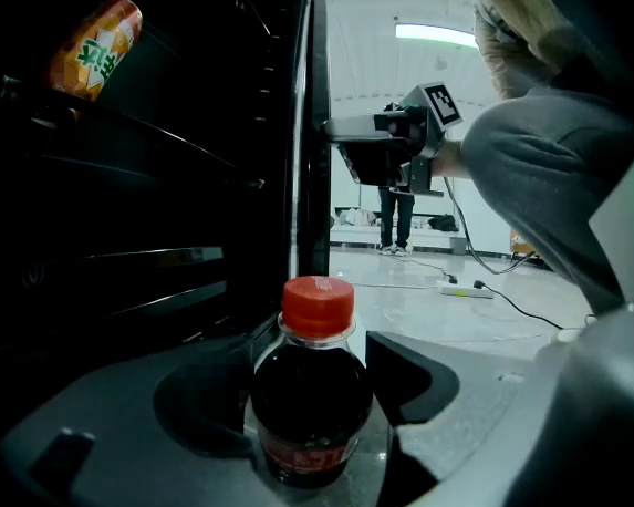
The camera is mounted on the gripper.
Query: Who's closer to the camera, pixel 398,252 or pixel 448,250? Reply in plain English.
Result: The nearer one is pixel 398,252.
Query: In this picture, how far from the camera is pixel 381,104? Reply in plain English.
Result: It's roughly 2.50 meters from the lens.
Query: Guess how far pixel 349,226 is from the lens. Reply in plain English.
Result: Its depth is about 2.96 meters.
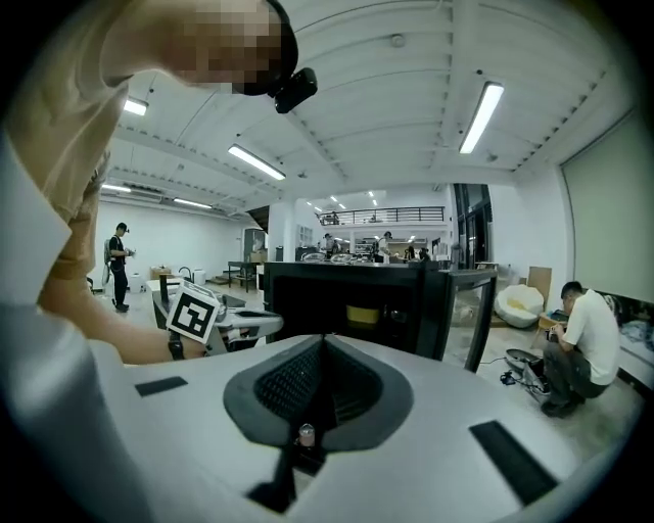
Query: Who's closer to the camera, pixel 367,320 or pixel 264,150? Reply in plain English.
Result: The nearer one is pixel 367,320.
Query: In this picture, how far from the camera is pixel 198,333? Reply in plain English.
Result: It's roughly 0.17 meters from the lens.
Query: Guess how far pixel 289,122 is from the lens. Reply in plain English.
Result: Its depth is about 1.51 meters.
